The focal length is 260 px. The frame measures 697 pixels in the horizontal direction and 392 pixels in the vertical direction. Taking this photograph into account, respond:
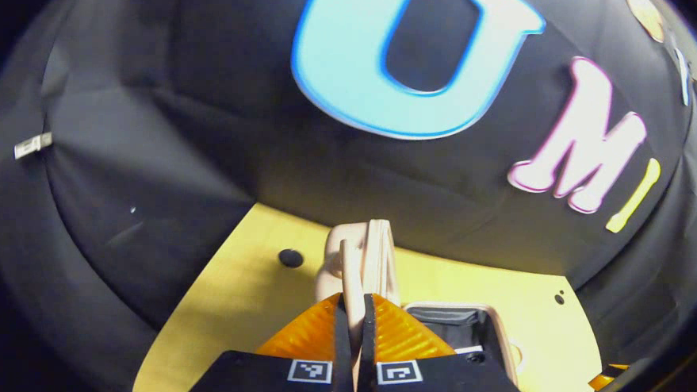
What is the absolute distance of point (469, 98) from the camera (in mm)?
302

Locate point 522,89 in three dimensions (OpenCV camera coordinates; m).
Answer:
(0.262, -0.178, 0.284)

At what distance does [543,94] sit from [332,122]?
34.3 cm

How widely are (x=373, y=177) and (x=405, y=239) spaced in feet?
0.74

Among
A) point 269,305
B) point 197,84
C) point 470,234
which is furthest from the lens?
point 470,234

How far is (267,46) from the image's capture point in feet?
0.91

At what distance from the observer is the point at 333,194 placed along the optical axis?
0.49 meters

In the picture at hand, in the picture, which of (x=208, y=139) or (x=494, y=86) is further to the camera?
(x=208, y=139)

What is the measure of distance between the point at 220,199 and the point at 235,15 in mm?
455

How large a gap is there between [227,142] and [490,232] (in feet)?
1.93

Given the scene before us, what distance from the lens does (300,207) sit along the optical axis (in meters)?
0.55

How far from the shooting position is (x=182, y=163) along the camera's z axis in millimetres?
445

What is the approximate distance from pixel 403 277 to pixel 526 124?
1.497 feet

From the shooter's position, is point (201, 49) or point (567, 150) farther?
point (567, 150)

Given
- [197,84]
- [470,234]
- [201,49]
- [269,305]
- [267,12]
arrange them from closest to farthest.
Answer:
[267,12] < [201,49] < [197,84] < [269,305] < [470,234]

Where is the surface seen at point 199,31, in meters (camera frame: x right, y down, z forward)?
(-0.232, -0.277, 0.257)

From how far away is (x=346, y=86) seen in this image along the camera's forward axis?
0.30 meters

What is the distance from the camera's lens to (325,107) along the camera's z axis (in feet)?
1.07

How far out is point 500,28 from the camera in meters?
0.23

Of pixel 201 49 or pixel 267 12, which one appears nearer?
pixel 267 12

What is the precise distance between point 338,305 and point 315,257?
0.44 metres

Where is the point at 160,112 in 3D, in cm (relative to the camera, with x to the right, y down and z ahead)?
(-35.9, -17.1, 35.9)

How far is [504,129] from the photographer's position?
0.33m
